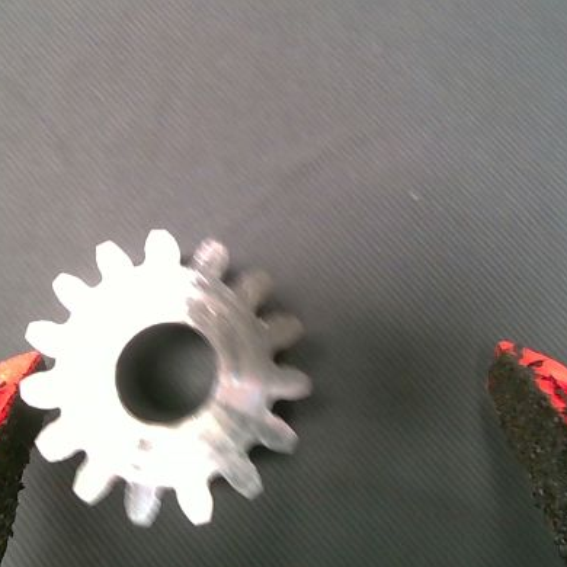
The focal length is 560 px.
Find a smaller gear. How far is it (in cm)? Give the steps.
Location: (92, 348)
Opposite edges: (79, 498), (231, 283)
Size in the image = sqrt((231 - 79)^2 + (498 - 283)^2) = 263 px
Actual size: about 3.6 cm
Depth = focal length * actual size / size in the image = 560 * 3.6 / 263 = 7.7 cm
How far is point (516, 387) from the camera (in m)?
0.094
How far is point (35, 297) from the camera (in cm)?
10.5
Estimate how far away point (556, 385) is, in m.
0.086
